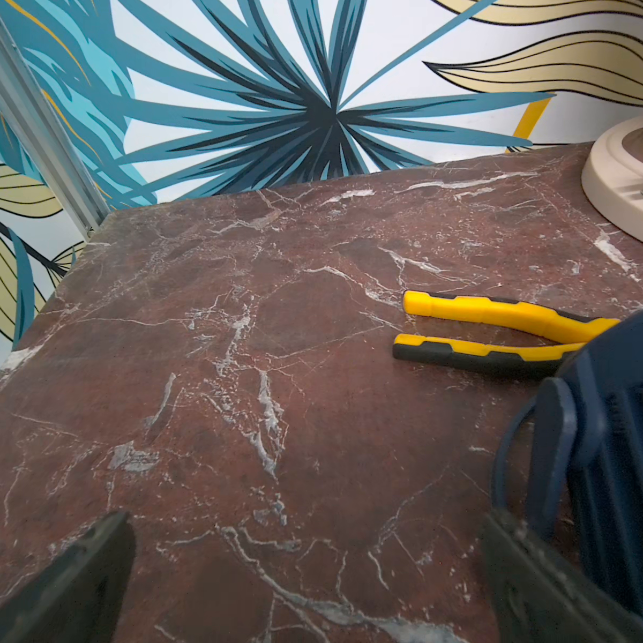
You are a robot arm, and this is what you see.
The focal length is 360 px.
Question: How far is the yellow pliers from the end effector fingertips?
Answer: 19.4 centimeters.

